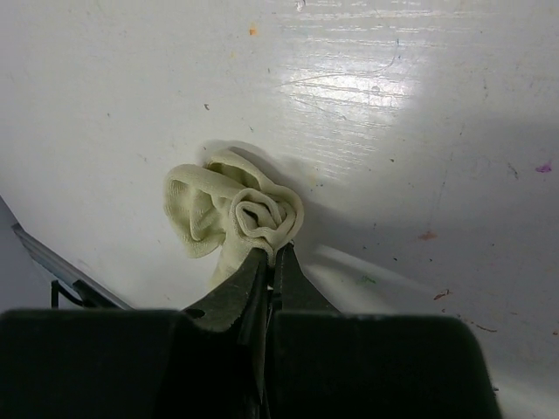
How far is pixel x=53, y=169 located from pixel x=347, y=291 in centimetres? 29.3 centimetres
How far is pixel x=190, y=23 located from pixel x=495, y=239 in centimetres? 13.2 centimetres
How far is pixel x=235, y=65 located from pixel x=317, y=320 in centimetres? 11.7 centimetres
With pixel x=495, y=239 as zero, what's the depth of pixel x=53, y=169 in centimetres? 20.4 centimetres
